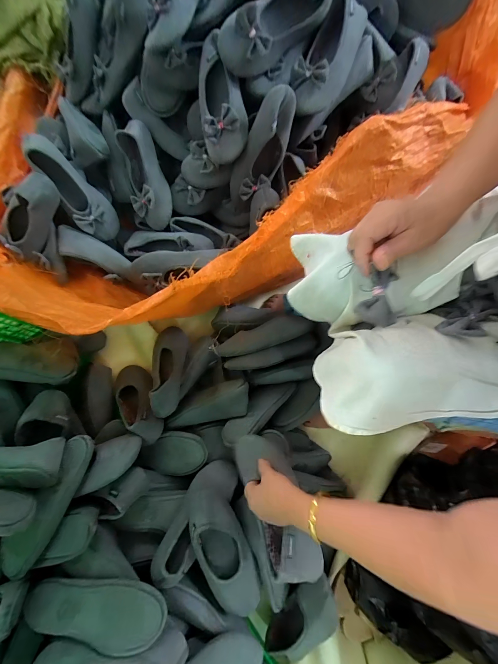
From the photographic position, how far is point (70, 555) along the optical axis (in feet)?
1.555

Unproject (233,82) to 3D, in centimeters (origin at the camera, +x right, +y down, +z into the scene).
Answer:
(-3.2, -50.9, 55.4)

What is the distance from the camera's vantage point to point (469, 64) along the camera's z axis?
60.3 centimetres

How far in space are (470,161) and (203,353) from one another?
576 millimetres

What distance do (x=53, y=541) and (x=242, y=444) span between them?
1.213 ft

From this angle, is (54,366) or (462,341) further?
(54,366)

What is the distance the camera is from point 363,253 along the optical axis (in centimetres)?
29.4

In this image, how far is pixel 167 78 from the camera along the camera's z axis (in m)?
0.599

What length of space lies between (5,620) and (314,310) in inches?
27.28

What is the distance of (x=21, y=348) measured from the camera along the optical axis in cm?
61.7

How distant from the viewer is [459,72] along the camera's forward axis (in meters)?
0.614

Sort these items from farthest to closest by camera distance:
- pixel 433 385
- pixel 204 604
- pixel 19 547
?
pixel 204 604 → pixel 19 547 → pixel 433 385

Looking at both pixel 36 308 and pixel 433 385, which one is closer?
pixel 433 385

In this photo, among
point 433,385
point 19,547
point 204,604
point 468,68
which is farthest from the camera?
point 468,68

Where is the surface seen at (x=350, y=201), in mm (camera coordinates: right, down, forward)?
(212, -273, 566)

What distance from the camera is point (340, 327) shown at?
17.23 inches

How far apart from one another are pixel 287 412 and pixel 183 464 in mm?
262

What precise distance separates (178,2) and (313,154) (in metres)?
0.399

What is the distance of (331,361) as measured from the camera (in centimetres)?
40.7

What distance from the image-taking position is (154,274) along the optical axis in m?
0.598

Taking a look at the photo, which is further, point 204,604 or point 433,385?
point 204,604

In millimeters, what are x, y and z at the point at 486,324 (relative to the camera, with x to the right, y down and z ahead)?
(294, -9, 335)

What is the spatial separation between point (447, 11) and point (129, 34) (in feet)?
2.479
